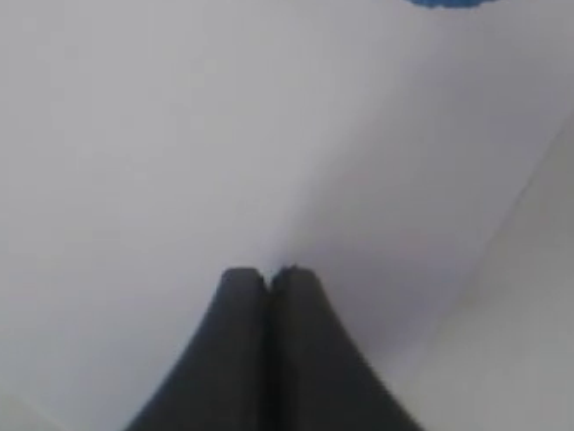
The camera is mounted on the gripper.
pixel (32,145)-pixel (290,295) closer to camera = pixel (290,295)
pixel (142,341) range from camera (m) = 0.133
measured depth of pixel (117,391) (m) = 0.132
